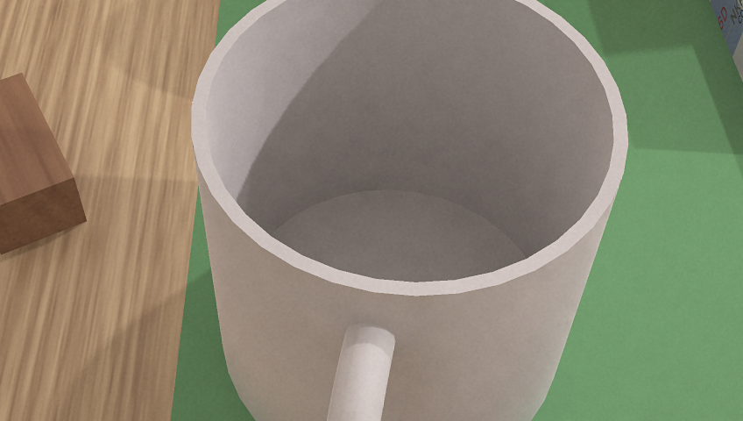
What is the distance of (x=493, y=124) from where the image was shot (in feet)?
0.951

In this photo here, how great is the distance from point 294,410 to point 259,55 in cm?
8.2

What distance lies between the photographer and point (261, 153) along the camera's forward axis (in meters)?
0.284

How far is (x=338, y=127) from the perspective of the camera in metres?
0.299

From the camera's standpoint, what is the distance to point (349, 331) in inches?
8.54

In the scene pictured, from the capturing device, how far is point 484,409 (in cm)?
25.4

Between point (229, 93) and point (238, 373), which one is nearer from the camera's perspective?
point (229, 93)

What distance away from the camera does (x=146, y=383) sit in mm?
290

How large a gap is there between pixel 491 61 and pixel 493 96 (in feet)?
0.037

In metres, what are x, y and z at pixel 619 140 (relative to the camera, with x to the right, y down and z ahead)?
(0.051, -0.014, 0.231)

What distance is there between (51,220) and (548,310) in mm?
151

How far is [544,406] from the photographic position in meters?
0.290

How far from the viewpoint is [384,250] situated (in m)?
0.312

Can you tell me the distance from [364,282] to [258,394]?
0.241 feet

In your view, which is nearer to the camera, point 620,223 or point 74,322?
point 74,322

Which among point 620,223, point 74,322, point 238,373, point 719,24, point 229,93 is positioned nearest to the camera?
point 229,93

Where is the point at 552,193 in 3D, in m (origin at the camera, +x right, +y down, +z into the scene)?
(0.046, -0.004, 0.283)

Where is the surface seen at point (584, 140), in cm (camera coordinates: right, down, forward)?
(4.9, -1.6, 25.6)

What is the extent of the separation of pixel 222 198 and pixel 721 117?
0.638 feet

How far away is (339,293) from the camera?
21.0 cm

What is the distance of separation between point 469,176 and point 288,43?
7.3cm

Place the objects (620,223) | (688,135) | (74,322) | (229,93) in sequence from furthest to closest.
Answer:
1. (688,135)
2. (620,223)
3. (74,322)
4. (229,93)
